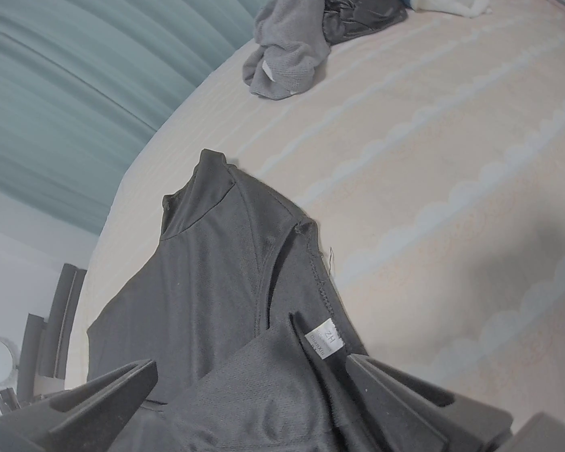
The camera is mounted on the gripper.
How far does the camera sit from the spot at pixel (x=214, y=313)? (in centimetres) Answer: Around 17.0 cm
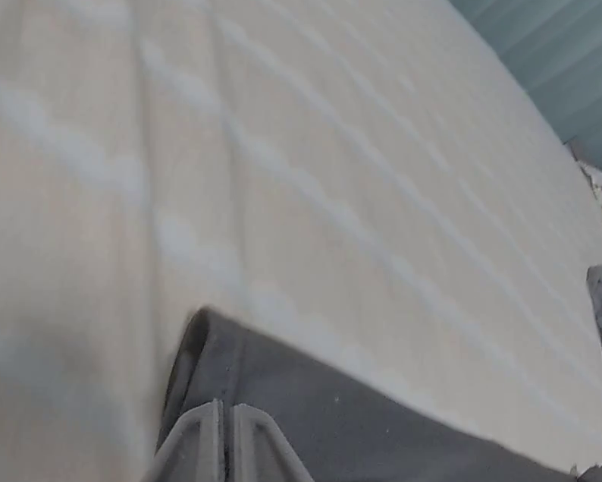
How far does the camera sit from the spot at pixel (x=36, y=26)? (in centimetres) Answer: Around 13.8 cm
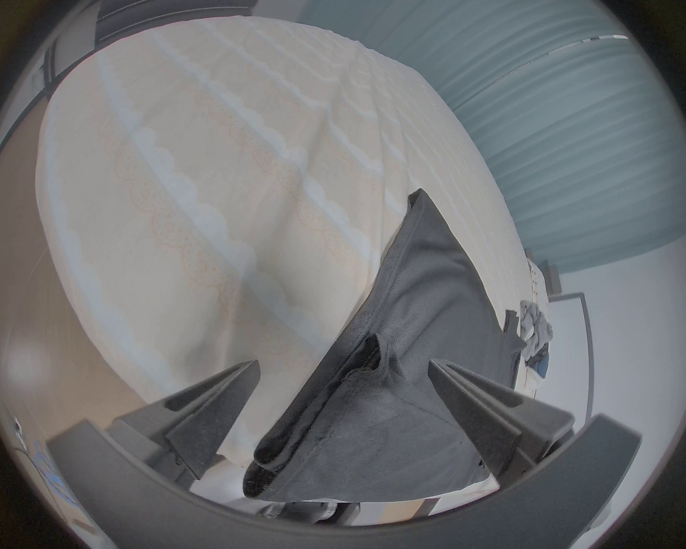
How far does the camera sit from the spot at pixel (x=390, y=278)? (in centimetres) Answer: Around 14.7 cm
